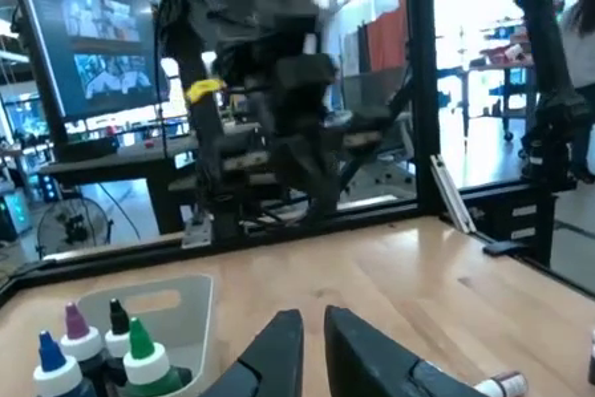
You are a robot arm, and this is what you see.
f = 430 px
To bring the white cap at (60, 380) within the gripper's grasp, should the gripper travel toward the camera image's right side?
A) no B) yes
Answer:
A) no
If this photo were cropped to just its right half, would most of the white cap at (60, 380) survive the crop?
A) yes B) no
Answer:
B) no
